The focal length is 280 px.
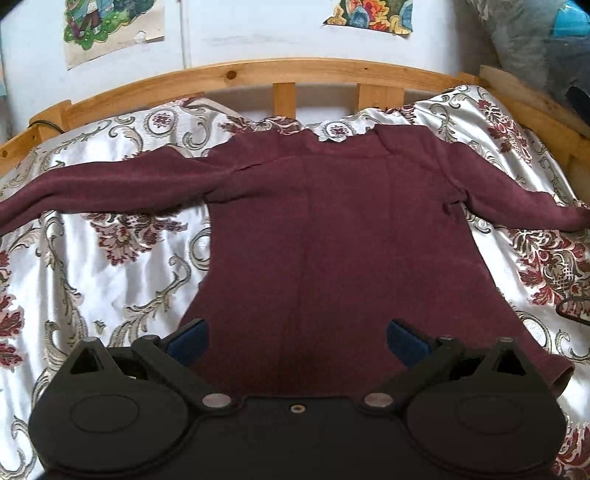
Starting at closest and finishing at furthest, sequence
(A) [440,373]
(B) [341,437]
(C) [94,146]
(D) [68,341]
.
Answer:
(B) [341,437], (A) [440,373], (D) [68,341], (C) [94,146]

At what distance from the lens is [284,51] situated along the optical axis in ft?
1.594

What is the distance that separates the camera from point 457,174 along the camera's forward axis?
381mm

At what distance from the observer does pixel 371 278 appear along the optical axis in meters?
0.286

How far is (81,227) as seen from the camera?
252 millimetres

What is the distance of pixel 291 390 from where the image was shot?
200 mm

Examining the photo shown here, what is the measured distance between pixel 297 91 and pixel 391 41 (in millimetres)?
288

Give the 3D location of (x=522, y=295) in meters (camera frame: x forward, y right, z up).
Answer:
(0.265, 0.287, -0.052)

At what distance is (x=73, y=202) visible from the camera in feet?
0.819

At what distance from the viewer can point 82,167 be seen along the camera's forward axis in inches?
10.65

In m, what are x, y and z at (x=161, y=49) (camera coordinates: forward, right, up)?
(0.413, -0.294, 0.441)

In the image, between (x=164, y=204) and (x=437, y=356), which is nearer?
(x=437, y=356)

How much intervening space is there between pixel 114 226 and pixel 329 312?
0.273m

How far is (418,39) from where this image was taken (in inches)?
19.54

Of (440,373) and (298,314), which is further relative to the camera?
(298,314)

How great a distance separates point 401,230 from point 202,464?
33.9 centimetres

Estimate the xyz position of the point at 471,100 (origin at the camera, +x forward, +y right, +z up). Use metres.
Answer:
(0.424, 0.359, 0.322)

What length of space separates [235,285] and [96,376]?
0.214 metres

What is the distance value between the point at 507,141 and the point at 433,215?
24.8cm

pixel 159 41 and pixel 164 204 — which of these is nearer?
pixel 164 204

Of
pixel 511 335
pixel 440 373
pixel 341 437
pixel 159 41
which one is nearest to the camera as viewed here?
pixel 341 437

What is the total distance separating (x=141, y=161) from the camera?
0.331 metres

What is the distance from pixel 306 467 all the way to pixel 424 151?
487mm
